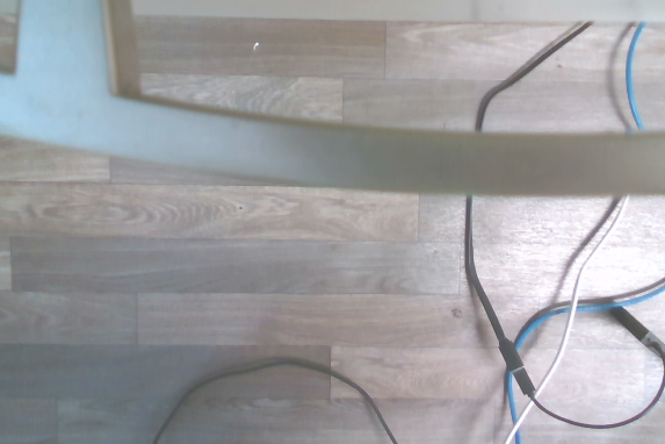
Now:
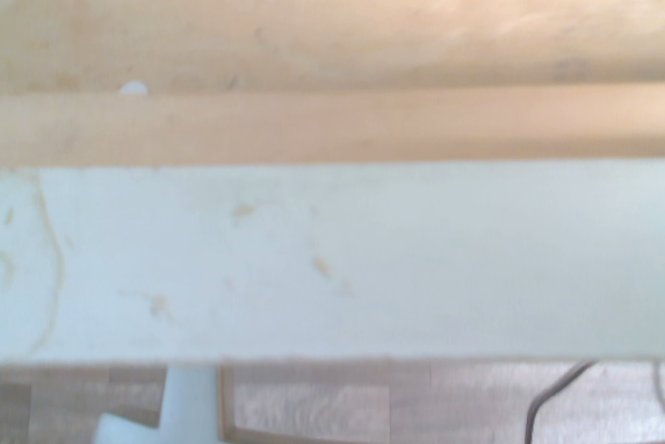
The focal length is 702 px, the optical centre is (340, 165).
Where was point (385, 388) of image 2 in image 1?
[339, 81]
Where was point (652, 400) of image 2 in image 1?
[603, 96]
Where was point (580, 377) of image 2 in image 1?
[537, 68]
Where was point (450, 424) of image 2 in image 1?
[403, 116]
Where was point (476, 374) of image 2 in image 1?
[431, 68]
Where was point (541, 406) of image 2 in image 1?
[493, 99]
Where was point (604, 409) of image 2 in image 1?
[554, 102]
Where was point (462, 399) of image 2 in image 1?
[416, 92]
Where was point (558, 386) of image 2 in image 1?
[512, 80]
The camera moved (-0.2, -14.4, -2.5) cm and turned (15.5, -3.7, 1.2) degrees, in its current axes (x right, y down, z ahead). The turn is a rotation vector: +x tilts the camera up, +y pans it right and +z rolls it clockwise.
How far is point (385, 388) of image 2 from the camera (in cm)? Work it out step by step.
In image 1: (339, 81)
Lens distortion: small
With the camera's turn undone = (339, 81) rotated by (-15.5, 3.7, -1.2) degrees = (385, 272)
Shift in y = 272 − 388 = -116 px
Pixels from centre = 272 − 165 = 107 px
Depth = (focal length × move down − pixels from centre × move ahead) ÷ shift = (702 × (-14.4) − 107 × (-2.5)) ÷ (-116) = (-10108.8 − (-267.5)) ÷ (-116) = -9841.3 ÷ (-116) = 84.8 cm
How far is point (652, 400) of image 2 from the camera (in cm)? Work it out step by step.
In image 1: (603, 96)
Lens distortion: small
With the camera's turn undone = (603, 96) rotated by (-15.5, 3.7, -1.2) degrees = (659, 282)
Shift in y = 282 − 400 = -118 px
Pixels from centre = 282 − 165 = 117 px
Depth = (focal length × move down − pixels from centre × move ahead) ÷ shift = (702 × (-14.4) − 117 × (-2.5)) ÷ (-118) = (-10108.8 − (-292.5)) ÷ (-118) = -9816.3 ÷ (-118) = 83.2 cm
